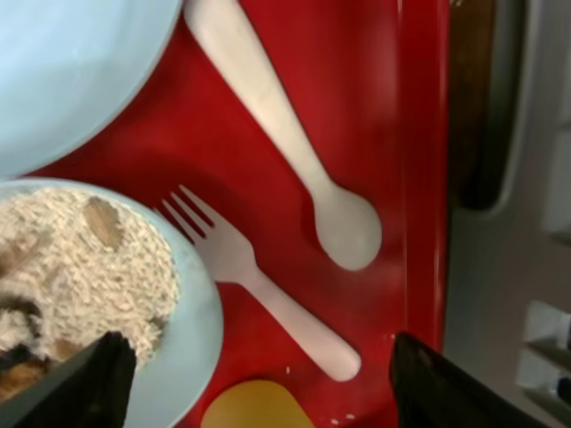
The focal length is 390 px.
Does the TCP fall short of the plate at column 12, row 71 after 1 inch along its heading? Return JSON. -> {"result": true}
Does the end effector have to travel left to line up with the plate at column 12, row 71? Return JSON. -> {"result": true}
